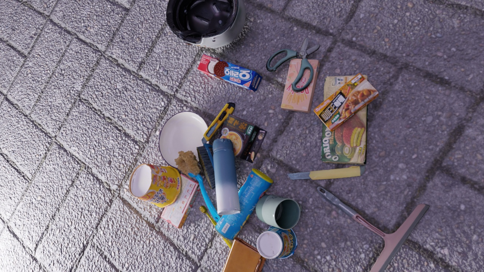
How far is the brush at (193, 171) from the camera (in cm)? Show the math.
Edge pixels: (181, 151), (216, 222)
Real size parallel to the image plane ≈ 24.4 cm
Size in pixels = √((216 − 181)² + (222 − 151)²) = 79 px
Focal length ≈ 350 px
Distance = focal length × real size ÷ size in pixels = 350 × 24.4 ÷ 79 = 108.1 cm
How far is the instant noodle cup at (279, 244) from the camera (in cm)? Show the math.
Edge pixels: (256, 243), (297, 243)
Real size parallel to the image plane ≈ 11.1 cm
Size in pixels = 297 − 256 = 41 px
Distance = focal length × real size ÷ size in pixels = 350 × 11.1 ÷ 41 = 94.8 cm
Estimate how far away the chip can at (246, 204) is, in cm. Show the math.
Edge pixels: (264, 173), (222, 236)
Real size parallel to the image plane ≈ 21.9 cm
Size in pixels = √((264 − 222)² + (236 − 173)²) = 76 px
Distance = focal length × real size ÷ size in pixels = 350 × 21.9 ÷ 76 = 100.9 cm
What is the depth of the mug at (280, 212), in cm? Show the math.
Edge pixels: (255, 211), (300, 211)
Real size parallel to the image plane ≈ 12.4 cm
Size in pixels = 300 − 255 = 45 px
Distance = focal length × real size ÷ size in pixels = 350 × 12.4 ÷ 45 = 96.4 cm
